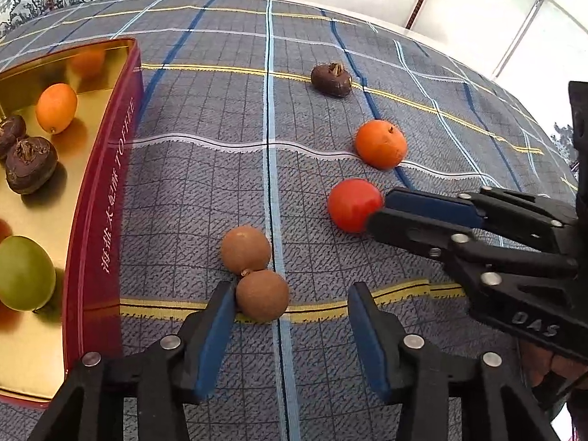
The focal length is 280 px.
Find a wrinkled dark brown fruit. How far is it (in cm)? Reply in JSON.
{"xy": [331, 79], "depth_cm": 22.7}
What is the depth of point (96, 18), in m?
0.285
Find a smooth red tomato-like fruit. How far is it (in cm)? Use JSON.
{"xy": [353, 200], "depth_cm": 14.7}
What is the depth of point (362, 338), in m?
0.088
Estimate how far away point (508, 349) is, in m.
0.140
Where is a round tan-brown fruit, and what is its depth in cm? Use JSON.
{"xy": [263, 292], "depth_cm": 11.1}
